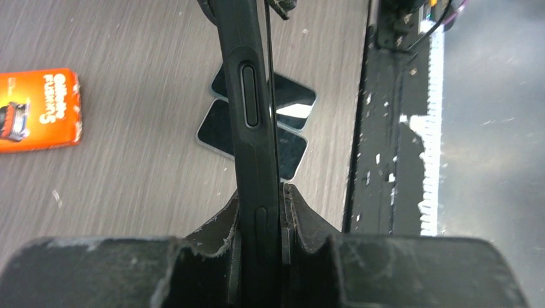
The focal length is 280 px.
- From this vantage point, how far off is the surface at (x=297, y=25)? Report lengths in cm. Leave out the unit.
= 44.0
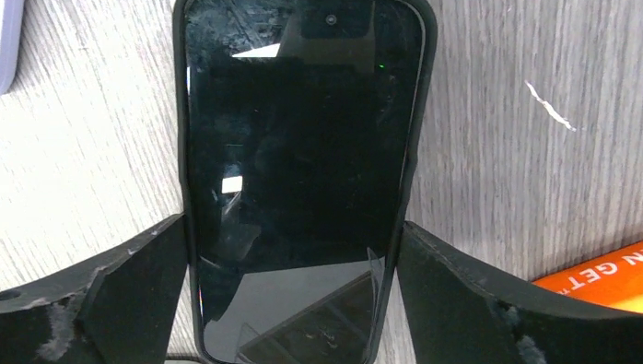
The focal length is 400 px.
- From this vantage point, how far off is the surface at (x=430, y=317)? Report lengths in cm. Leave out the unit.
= 10.6
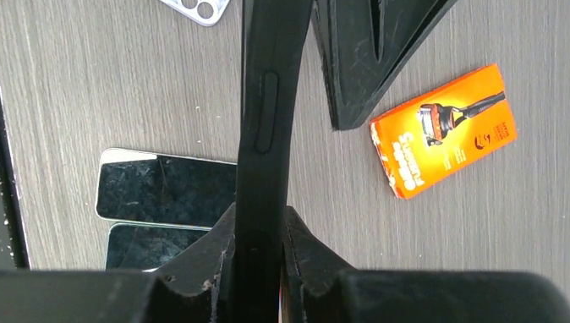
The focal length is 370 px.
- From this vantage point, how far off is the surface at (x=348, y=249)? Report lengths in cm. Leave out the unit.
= 44.0
